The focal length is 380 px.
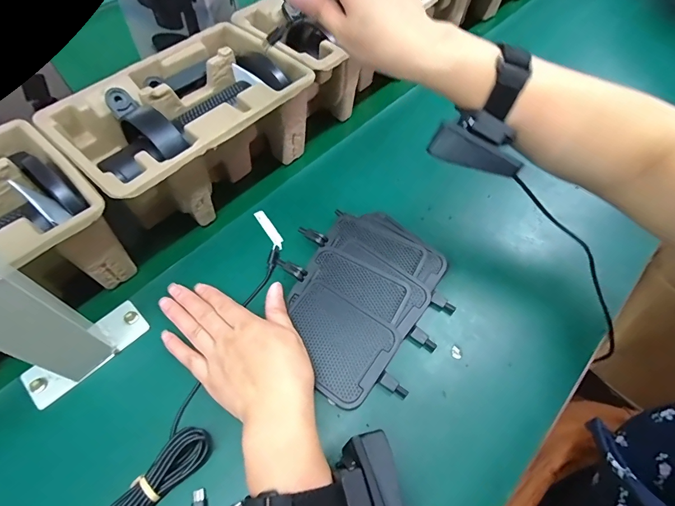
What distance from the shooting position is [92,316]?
348 millimetres

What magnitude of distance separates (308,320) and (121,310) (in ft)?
0.563

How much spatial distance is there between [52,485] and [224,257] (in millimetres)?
236

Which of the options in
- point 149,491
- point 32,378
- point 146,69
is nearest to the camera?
point 149,491

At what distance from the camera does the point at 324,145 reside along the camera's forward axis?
50.4 cm

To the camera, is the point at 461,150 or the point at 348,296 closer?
the point at 461,150

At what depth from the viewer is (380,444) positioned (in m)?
0.262

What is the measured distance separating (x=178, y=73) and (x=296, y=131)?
0.450 feet

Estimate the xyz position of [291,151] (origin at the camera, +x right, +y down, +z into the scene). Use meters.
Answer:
(-0.055, -0.121, 0.452)

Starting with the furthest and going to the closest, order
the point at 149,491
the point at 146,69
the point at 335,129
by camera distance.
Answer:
the point at 335,129 > the point at 146,69 > the point at 149,491

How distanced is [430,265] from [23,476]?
0.382 meters

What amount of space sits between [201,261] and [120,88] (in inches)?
7.34

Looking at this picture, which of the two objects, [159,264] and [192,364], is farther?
[159,264]

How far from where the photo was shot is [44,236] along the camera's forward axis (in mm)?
276

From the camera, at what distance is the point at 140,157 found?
0.318 meters

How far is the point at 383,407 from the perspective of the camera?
31.4 cm

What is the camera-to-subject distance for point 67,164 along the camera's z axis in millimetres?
316

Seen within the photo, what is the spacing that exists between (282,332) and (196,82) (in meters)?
0.291

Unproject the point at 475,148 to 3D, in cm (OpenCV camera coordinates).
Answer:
(10.7, -8.1, 29.5)

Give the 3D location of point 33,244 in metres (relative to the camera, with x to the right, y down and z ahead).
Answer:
(-0.217, -0.006, 0.271)

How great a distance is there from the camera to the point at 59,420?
338mm

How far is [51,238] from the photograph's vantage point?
10.92 inches
